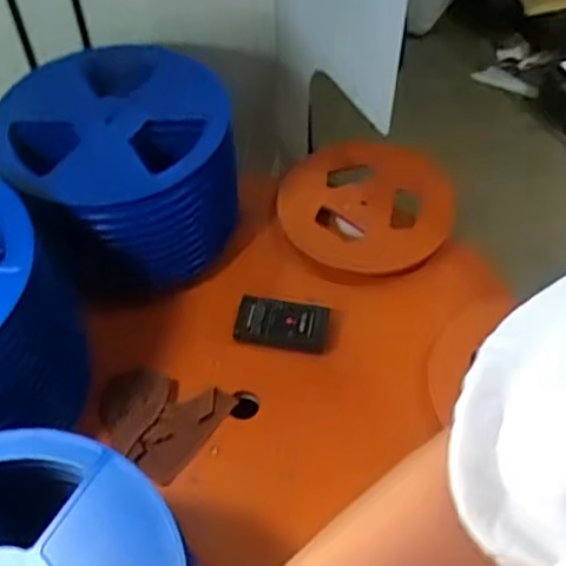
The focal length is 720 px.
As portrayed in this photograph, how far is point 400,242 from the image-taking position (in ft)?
3.41

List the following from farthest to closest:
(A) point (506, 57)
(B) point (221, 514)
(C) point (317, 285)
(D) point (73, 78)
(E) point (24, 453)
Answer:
(A) point (506, 57)
(C) point (317, 285)
(D) point (73, 78)
(B) point (221, 514)
(E) point (24, 453)

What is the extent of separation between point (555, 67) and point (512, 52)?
103mm

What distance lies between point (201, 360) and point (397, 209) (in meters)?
0.36

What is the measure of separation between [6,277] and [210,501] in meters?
0.36

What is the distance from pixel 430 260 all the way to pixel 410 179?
6.28 inches

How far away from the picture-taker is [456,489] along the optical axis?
376 millimetres

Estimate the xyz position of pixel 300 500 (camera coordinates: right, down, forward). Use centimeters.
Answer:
(2.1, 26.7, 87.0)

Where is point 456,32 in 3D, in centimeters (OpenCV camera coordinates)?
(37.8, -54.3, 159.8)

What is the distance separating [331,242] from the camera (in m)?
1.05

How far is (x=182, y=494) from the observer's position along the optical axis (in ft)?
2.83

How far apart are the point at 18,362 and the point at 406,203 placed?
0.57 meters

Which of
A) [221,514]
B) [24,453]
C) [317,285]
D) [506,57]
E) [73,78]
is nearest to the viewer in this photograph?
[24,453]

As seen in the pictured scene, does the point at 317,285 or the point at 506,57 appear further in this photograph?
the point at 506,57

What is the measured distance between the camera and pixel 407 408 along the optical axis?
91.8 centimetres

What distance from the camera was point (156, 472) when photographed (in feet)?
2.91

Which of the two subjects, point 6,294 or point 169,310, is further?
point 169,310

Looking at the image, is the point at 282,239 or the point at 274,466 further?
the point at 282,239

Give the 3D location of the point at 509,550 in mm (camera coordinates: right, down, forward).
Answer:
(117, 137, 364)

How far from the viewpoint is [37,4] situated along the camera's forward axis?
3.220 feet

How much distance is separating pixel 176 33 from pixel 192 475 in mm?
877

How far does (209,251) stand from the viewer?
990 mm

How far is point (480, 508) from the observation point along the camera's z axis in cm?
37.0
